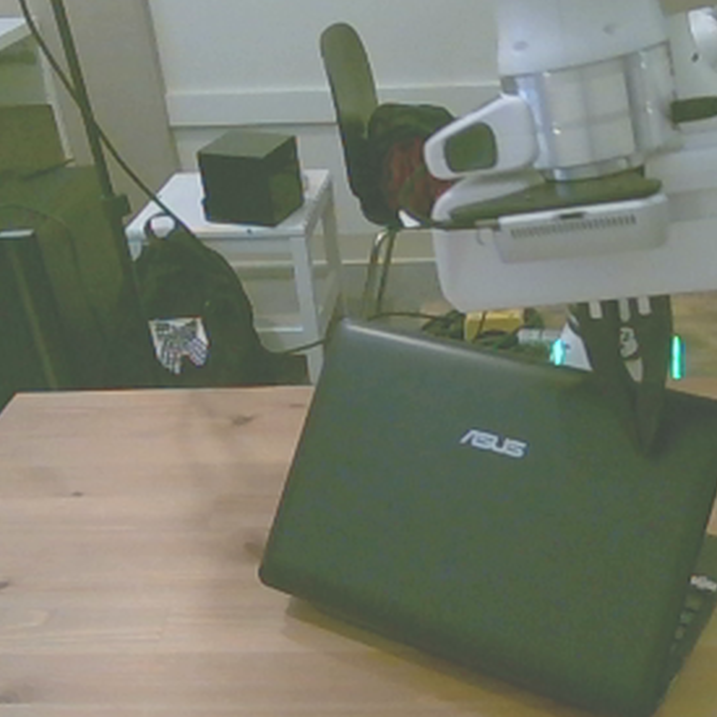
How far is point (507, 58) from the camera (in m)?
0.487
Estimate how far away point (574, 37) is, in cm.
46.3
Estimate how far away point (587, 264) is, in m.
0.536
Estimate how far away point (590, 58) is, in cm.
46.5
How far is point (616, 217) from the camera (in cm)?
52.0
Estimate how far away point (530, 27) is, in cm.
47.0
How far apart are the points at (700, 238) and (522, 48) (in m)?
0.128
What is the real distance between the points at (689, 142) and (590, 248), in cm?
7.3
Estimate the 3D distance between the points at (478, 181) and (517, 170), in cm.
2.2
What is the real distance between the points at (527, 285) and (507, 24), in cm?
13.3
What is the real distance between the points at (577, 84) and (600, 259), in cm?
9.5
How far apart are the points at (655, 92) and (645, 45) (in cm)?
2.2
